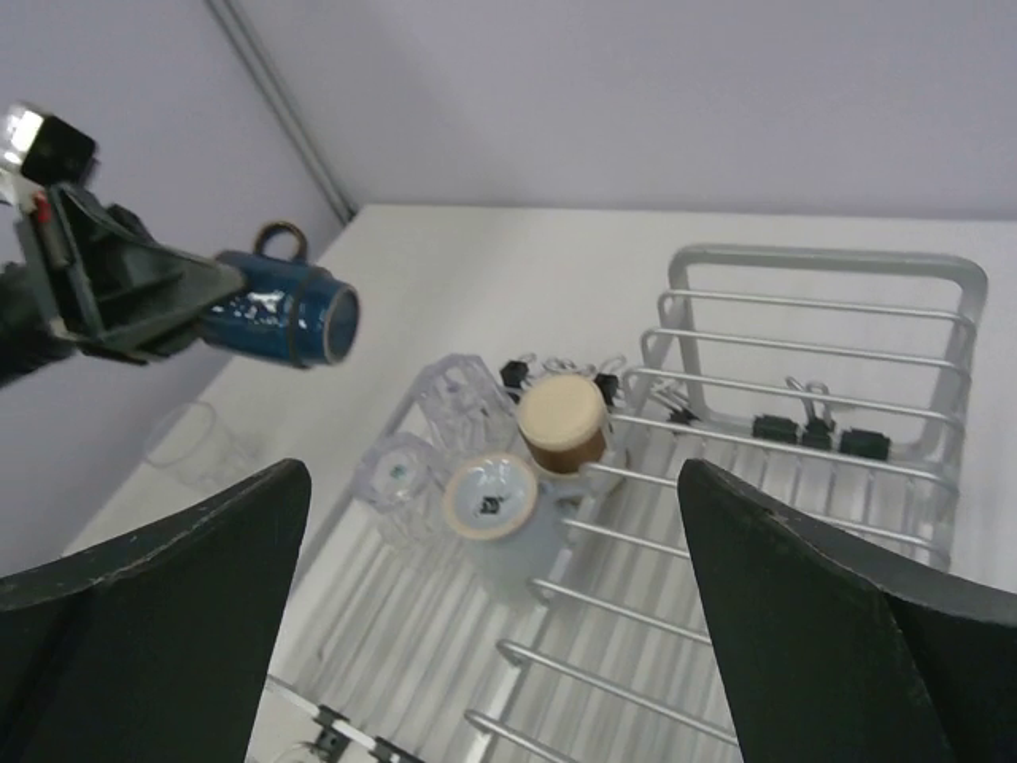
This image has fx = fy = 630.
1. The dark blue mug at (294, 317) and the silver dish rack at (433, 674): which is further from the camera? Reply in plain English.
My answer is the silver dish rack.
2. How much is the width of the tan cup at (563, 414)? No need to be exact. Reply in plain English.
Probably around 6 cm.
